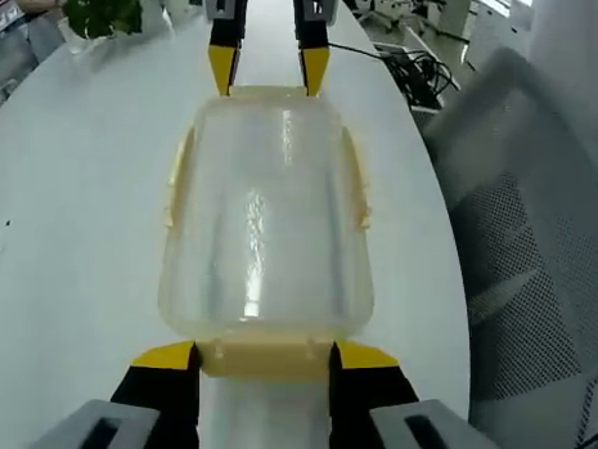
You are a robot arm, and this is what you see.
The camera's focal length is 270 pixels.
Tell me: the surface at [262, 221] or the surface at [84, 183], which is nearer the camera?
The surface at [262, 221].

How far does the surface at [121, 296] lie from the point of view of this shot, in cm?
It's roughly 21.3 cm from the lens.

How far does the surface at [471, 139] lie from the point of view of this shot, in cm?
Around 26.3 cm.

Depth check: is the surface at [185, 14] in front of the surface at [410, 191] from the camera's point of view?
no

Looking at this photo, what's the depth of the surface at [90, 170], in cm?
About 29.2 cm from the camera.

